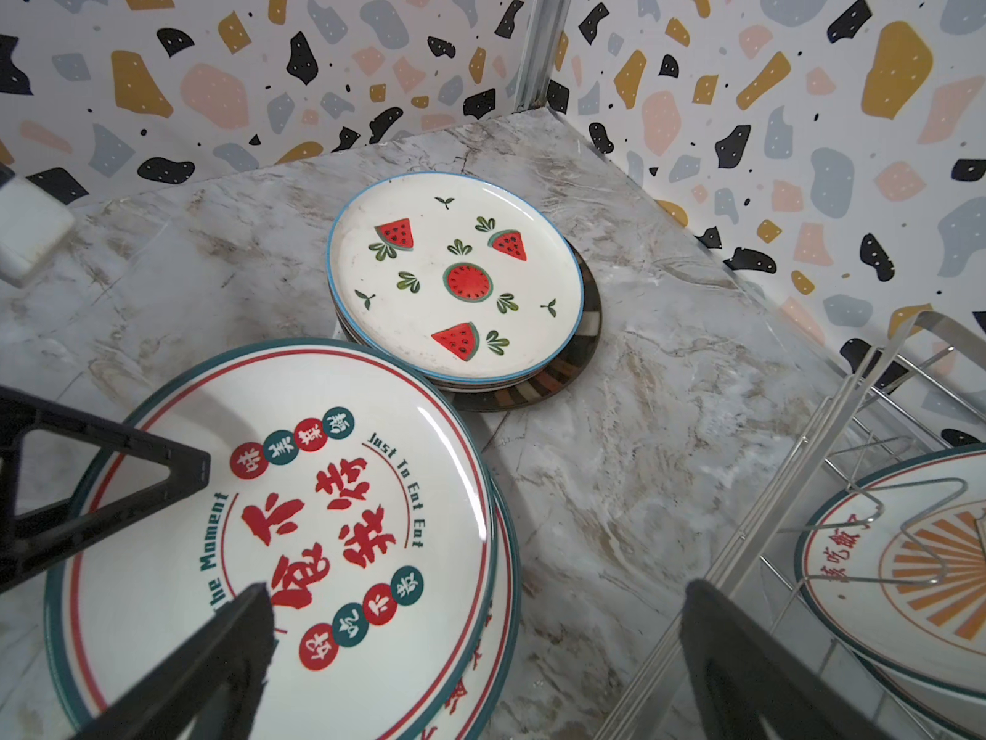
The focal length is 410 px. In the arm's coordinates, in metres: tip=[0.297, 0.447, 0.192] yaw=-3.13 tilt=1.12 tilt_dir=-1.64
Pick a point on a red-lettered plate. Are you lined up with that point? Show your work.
Red-lettered plate: pixel (293, 550)
Spot straight below the gripper: (435, 655)
Error right in the image ~ -0.079 m
Error up in the image ~ 0.043 m
Image right, in the arm's axes = (cos(yaw), sin(yaw)) = (cos(-3.13), sin(-3.13)) = (-1.000, -0.012)
Image up, in the arm's axes = (-sin(yaw), cos(yaw)) = (0.012, -1.000)
Move = error right * image right + error up * image up = -0.079 * (-1.000, -0.012) + 0.043 * (0.012, -1.000) = (0.080, -0.042) m
Goal = tip + move = (0.297, 0.447) + (0.080, -0.042) = (0.377, 0.405) m
Length of the move = sqrt(0.080**2 + (-0.042)**2) = 0.090 m
Lined up (within 0.02 m)? 0.090 >= 0.02, so no
